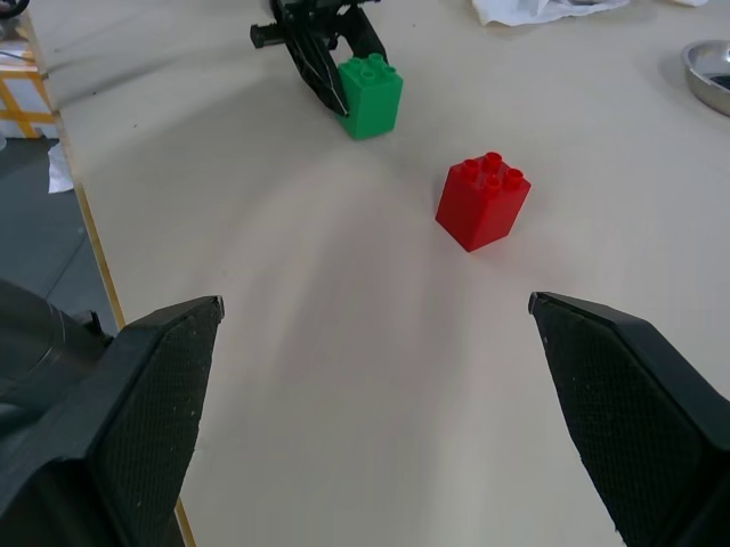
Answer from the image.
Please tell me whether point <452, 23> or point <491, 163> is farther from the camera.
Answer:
point <452, 23>
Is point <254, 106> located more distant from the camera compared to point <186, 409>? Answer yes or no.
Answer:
yes
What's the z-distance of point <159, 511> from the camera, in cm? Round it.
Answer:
7
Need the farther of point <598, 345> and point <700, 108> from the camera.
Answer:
point <700, 108>
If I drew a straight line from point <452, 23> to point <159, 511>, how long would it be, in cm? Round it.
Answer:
50
